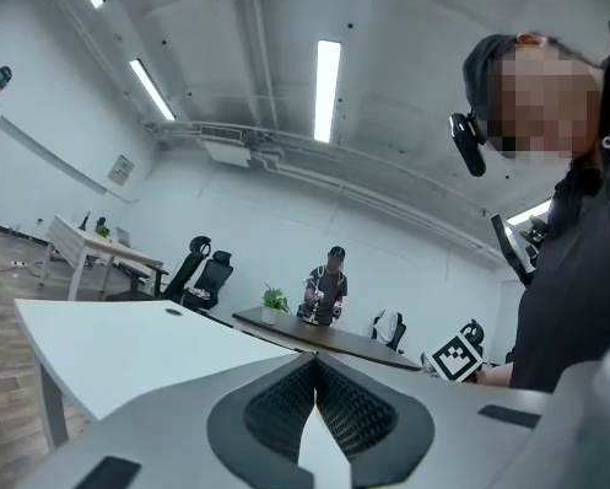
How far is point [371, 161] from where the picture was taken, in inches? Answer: 122 inches.
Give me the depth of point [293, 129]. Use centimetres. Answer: 320 centimetres.
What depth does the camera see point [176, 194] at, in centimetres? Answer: 360 centimetres.
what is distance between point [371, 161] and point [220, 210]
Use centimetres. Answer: 297 centimetres.
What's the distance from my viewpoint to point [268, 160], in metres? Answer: 3.14 metres.
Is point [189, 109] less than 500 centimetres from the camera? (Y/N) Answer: Y.
